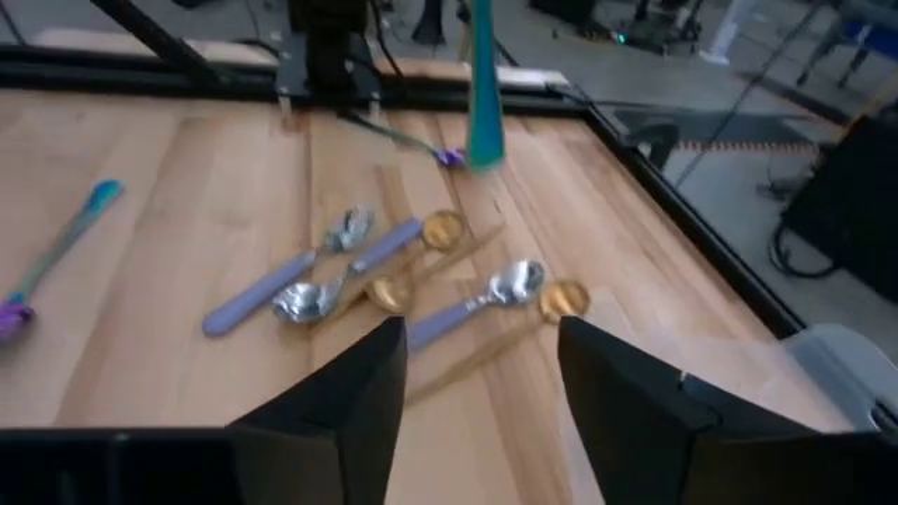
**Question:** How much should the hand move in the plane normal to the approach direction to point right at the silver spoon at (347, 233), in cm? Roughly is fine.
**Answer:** 9 centimeters left, 6 centimeters down

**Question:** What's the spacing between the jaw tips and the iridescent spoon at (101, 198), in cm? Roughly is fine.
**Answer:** ~40 centimeters

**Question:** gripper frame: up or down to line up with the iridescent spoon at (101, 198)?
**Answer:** Down

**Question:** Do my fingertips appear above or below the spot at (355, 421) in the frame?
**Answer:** Above

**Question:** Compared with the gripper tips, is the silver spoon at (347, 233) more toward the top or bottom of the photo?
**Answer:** Top

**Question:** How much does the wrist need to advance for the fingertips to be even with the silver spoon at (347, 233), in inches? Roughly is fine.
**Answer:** ~11 inches

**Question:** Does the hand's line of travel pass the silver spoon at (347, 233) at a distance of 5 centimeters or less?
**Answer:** Nope

